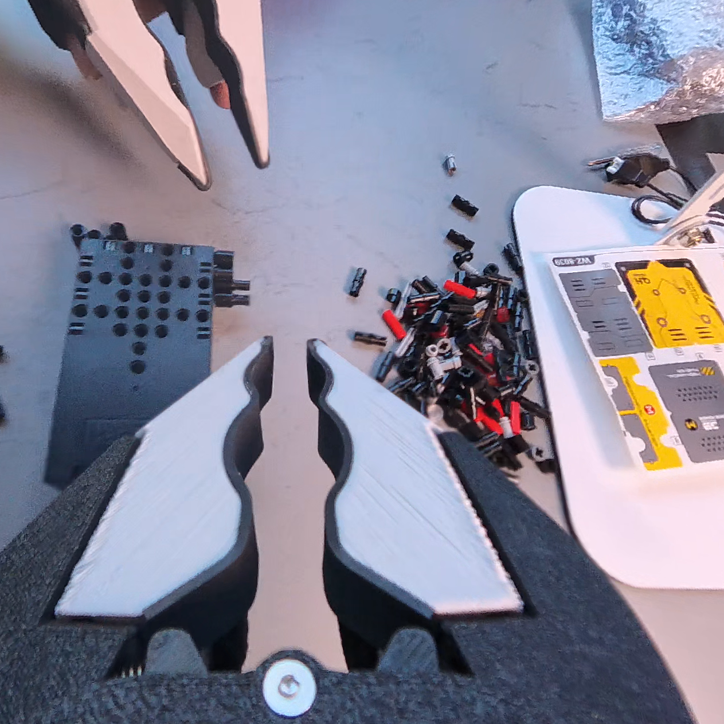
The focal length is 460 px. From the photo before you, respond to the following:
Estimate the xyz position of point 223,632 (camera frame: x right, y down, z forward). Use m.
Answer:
(-0.023, 0.044, 0.069)

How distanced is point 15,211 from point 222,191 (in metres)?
0.102

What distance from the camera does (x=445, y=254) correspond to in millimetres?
272

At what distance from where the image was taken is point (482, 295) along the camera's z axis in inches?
10.07

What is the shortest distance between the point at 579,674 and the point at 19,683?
0.068m

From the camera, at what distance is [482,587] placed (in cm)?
6.8

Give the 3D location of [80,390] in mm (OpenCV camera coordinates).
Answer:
(-107, 11, 159)

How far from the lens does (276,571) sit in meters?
0.176

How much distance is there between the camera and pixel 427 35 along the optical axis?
1.153 feet

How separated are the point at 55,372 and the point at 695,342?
0.320m

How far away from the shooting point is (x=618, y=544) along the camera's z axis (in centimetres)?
22.4

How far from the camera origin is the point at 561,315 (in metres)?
0.272

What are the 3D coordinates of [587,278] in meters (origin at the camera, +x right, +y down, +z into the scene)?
(0.120, -0.044, 0.281)

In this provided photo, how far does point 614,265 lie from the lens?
0.289 m

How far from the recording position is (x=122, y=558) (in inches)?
2.50
